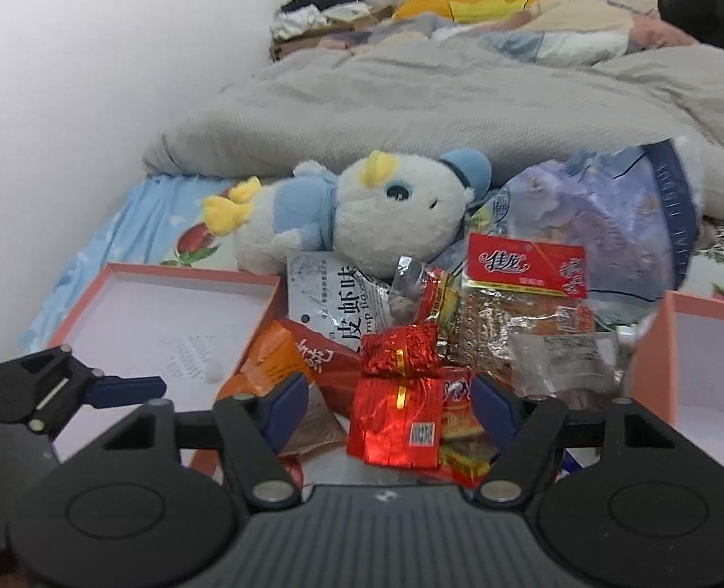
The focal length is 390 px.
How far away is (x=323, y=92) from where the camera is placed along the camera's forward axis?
535mm

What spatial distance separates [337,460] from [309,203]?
225 mm

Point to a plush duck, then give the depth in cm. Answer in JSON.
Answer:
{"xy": [362, 214], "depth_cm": 32.2}

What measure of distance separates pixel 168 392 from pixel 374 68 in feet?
1.819

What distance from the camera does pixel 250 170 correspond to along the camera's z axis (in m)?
0.560

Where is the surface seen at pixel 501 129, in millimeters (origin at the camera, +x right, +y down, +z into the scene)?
(151, -182, 382)

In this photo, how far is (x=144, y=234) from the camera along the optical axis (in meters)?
0.552

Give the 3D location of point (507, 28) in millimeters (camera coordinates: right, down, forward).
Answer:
(332, -629, 714)

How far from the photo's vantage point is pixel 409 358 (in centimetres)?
24.5

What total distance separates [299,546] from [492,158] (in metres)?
0.401

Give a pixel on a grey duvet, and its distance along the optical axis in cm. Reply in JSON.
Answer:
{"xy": [487, 99], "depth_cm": 45.0}

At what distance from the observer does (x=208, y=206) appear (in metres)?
0.356

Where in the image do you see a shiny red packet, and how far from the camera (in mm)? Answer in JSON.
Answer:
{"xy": [398, 424], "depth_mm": 227}

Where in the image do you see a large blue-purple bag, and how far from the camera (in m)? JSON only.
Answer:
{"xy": [607, 214], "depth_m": 0.251}

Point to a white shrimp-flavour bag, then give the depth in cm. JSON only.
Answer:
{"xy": [330, 298], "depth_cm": 33.8}

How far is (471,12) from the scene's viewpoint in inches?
40.77

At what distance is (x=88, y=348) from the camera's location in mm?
402

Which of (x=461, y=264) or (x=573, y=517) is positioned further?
(x=461, y=264)

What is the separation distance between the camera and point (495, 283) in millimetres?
287

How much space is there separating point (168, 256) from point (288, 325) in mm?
278

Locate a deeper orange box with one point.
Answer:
[722, 360]

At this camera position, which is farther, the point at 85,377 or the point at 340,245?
the point at 340,245

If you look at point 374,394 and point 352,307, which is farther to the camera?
point 352,307
